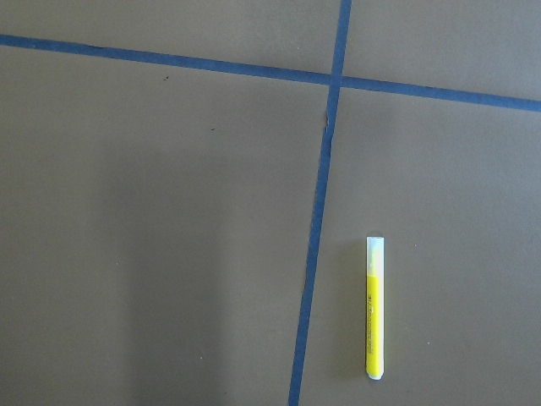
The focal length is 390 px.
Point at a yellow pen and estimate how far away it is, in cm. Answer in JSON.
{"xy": [374, 243], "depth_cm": 37.2}
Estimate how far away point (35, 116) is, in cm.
37.3
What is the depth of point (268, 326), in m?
0.376
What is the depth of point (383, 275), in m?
0.374
